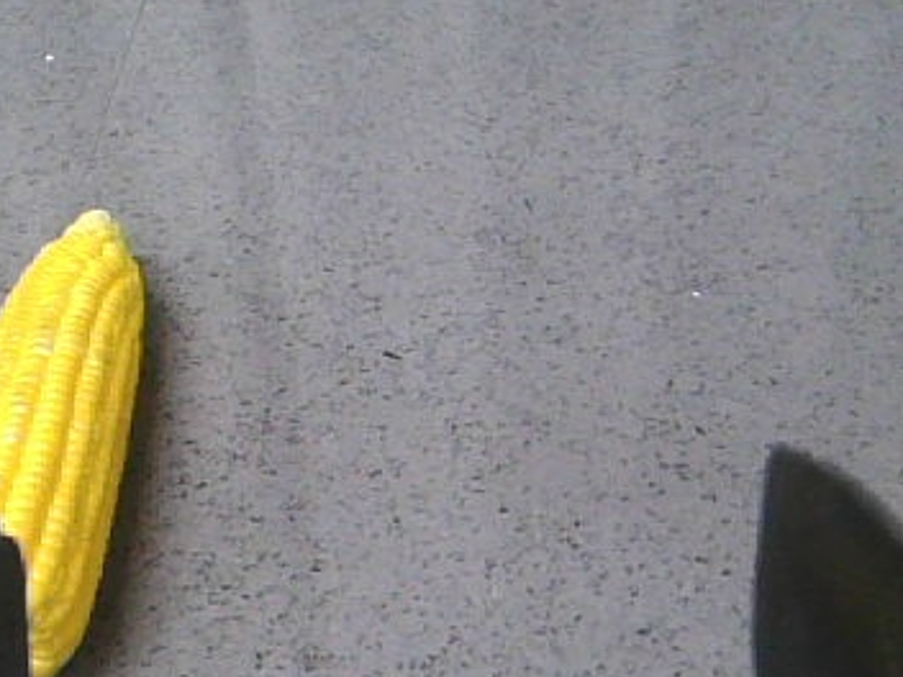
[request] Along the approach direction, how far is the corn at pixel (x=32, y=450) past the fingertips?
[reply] about 0.183 meters
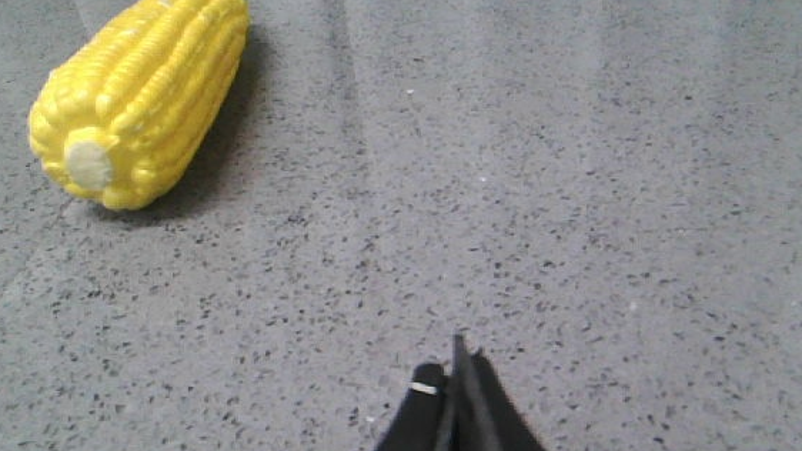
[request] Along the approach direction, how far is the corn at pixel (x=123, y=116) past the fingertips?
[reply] about 0.117 meters
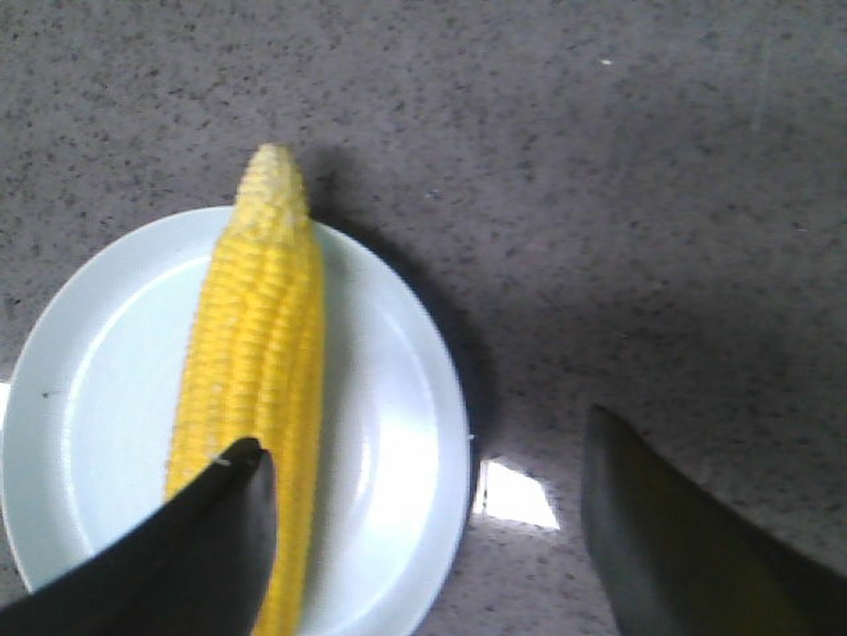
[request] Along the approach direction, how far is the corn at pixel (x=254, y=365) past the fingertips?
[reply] about 0.084 meters
